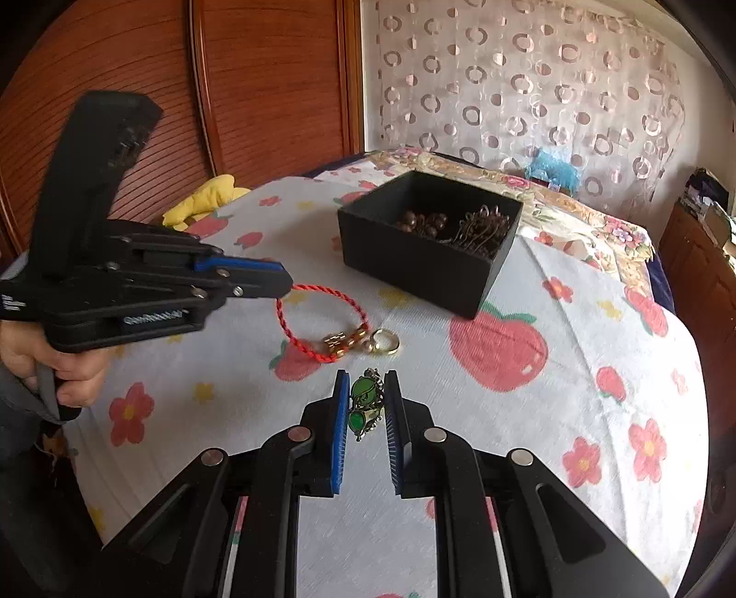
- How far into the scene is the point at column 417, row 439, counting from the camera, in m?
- 0.080 meters.
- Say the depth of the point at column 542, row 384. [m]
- The camera is 0.162 meters from the point at column 542, row 384.
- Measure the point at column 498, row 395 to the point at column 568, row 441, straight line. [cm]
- Looks like 6.1 centimeters.
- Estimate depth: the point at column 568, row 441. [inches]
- That's 5.2 inches.
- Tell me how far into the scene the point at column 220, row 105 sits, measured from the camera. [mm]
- That's 628 millimeters.
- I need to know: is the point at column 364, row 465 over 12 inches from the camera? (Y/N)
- N
